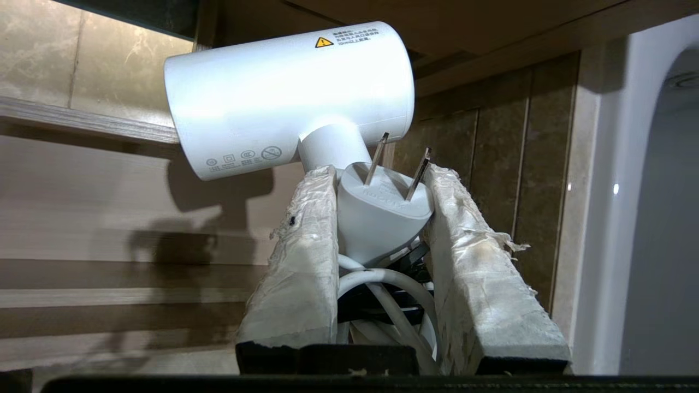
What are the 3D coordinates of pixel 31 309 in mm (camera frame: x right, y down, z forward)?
(-312, 110, 336)

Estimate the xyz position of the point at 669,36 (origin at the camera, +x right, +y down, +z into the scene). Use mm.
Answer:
(416, -210, 455)

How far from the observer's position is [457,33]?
1.317 feet

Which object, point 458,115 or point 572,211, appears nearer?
point 572,211

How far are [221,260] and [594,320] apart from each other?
0.51 meters

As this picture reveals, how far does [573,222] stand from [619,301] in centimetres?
11.5

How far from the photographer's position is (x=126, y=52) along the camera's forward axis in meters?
0.68

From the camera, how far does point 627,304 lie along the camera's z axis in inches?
16.77

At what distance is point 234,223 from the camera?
1.790 feet

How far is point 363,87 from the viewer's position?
0.591 ft

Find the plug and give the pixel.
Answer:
(380,216)

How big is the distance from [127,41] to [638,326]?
0.97m

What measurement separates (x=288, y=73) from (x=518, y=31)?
316 millimetres

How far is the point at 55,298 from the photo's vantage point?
35.2 centimetres

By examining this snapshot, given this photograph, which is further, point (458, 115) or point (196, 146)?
point (458, 115)

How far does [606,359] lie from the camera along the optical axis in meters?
0.41

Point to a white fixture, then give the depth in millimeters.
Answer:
(633, 190), 429 millimeters

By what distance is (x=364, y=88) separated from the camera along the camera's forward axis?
18.1cm

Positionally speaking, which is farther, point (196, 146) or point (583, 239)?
point (583, 239)
